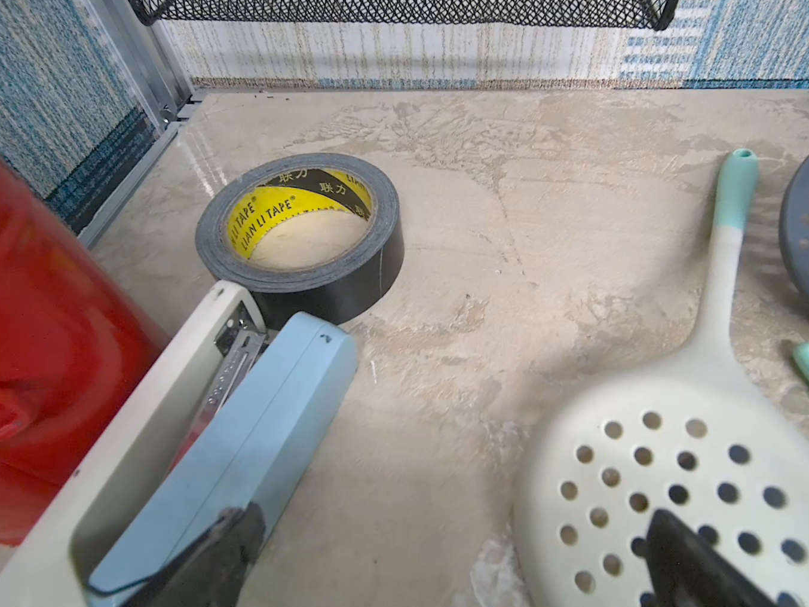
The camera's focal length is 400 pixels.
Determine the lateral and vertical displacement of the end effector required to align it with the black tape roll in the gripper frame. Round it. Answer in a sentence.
Jog 9 cm to the left and 1 cm up.
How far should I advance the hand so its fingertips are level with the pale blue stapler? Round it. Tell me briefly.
Approximately 4 cm.
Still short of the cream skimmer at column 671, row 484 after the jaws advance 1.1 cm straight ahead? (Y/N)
Y.
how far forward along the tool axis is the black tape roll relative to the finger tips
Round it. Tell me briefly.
Around 17 cm forward.
